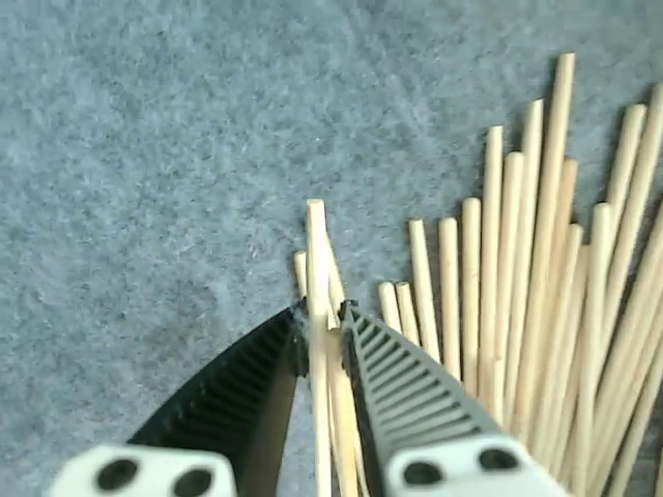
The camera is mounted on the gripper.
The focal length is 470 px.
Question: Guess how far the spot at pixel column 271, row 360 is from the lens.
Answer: Roughly 10.7 centimeters

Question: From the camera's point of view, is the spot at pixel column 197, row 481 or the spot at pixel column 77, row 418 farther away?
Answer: The spot at pixel column 77, row 418

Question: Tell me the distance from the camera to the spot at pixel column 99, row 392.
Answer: Roughly 17.9 centimeters

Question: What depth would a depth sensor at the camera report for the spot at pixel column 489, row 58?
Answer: Roughly 15.5 centimeters

